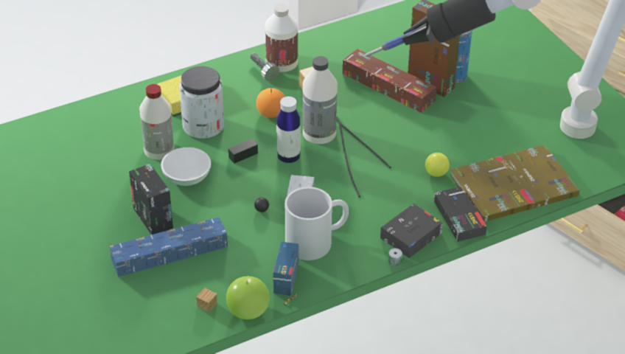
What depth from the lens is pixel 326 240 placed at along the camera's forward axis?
237.4cm

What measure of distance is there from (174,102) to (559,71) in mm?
818

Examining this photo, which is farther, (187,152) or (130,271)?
(187,152)

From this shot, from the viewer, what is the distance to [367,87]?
2754 millimetres

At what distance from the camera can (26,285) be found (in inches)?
91.97

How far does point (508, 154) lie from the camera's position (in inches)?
101.56

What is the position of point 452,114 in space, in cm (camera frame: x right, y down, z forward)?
(28.7, -12.7, 269.1)

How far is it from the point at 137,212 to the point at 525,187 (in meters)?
0.73

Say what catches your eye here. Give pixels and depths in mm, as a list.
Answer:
- box (151, 199): 2369 mm

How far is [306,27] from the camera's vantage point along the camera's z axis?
13.956ft

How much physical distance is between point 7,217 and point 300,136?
0.57 m

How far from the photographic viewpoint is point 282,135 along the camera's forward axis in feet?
8.31

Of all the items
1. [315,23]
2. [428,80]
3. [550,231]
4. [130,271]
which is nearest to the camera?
[130,271]

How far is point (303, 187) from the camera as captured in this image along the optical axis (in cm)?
237.7

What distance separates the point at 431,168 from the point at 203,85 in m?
0.47

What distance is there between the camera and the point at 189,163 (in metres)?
2.56

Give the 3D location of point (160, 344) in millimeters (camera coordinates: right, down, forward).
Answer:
(-259, 284, 2240)

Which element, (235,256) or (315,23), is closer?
(235,256)
